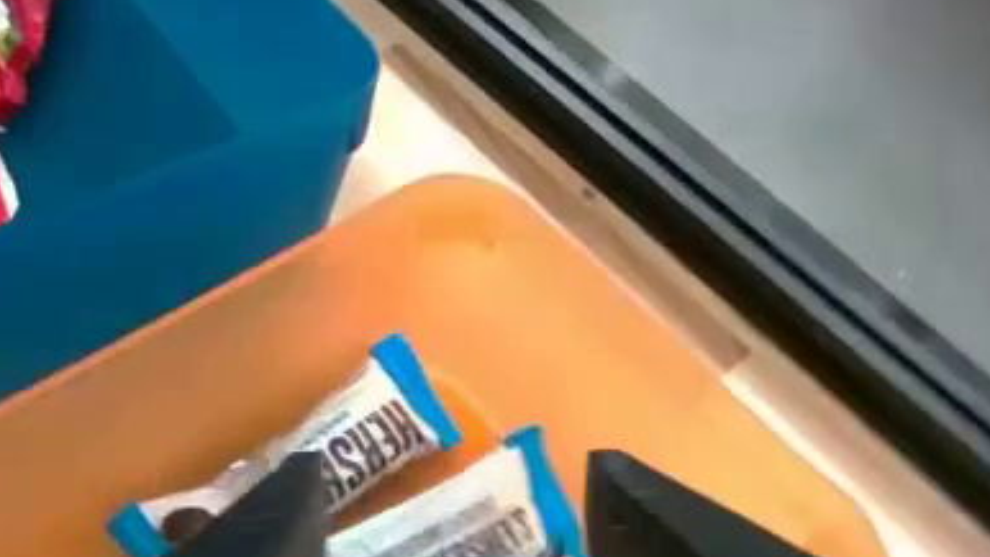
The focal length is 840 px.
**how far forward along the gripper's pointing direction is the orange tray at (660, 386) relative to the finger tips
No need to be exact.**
Roughly 0.07 metres

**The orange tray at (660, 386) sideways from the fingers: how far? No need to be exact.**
Right by 0.05 metres

